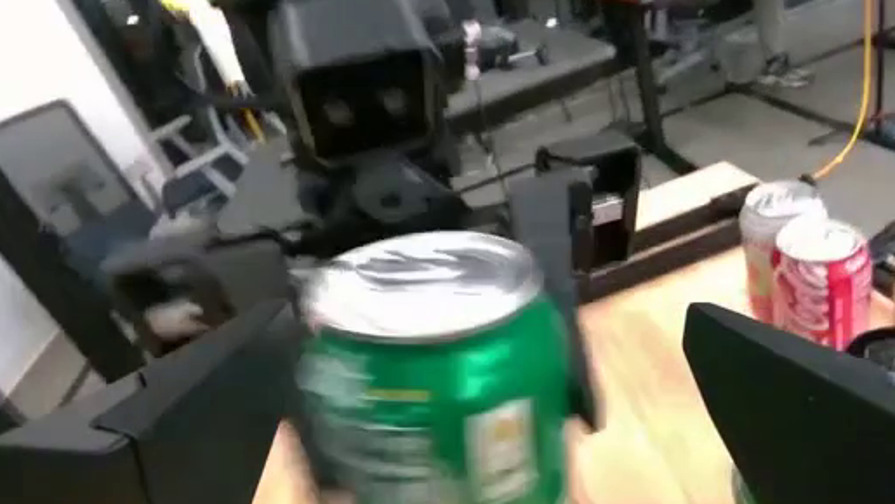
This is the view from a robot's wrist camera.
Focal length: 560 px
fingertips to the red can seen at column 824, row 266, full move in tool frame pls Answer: Shift 25.7 cm to the right, 11.3 cm down and 26.8 cm forward.
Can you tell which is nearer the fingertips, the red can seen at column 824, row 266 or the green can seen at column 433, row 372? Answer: That's the green can.
